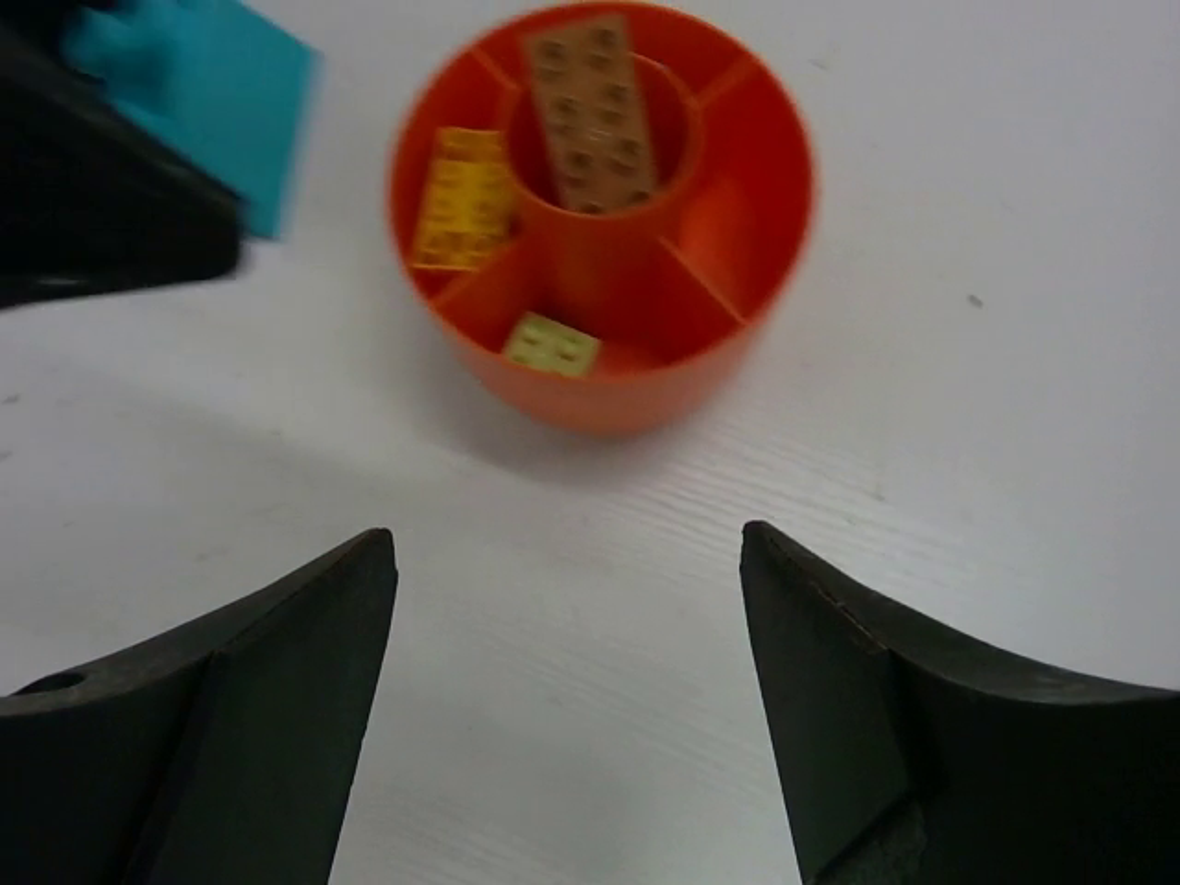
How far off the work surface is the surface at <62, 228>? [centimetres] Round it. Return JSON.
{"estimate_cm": 23}

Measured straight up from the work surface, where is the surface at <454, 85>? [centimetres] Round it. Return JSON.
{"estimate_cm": 9}

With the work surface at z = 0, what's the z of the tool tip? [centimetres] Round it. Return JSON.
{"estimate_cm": 16}

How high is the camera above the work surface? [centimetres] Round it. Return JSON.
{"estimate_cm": 31}

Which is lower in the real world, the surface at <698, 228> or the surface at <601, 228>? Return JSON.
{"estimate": "surface at <698, 228>"}

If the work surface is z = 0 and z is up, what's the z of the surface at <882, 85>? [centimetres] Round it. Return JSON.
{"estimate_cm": 0}

